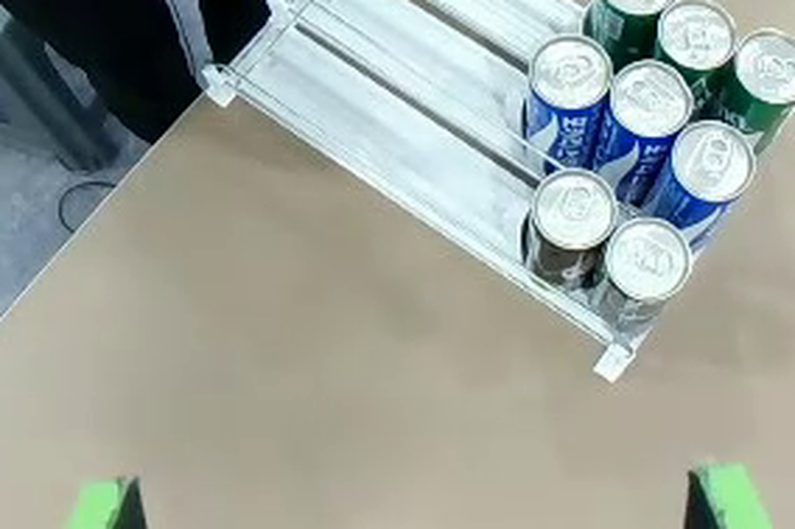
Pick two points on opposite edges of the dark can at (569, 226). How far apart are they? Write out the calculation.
True span ~ 4.6 cm
Endpoints: (533, 213), (604, 240)
Span in pixels = sqrt((604 - 533)**2 + (240 - 213)**2) = 76 px
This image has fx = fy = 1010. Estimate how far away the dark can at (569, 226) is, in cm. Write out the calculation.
Depth = focal length * true span / span in pixels = 1010 * 4.6 / 76 = 61.1 cm
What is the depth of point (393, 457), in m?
0.680
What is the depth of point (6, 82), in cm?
143.2
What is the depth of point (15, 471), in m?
0.686
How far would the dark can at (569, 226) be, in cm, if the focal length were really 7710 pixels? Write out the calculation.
Depth = focal length * true span / span in pixels = 7710 * 4.6 / 76 = 466.7 cm
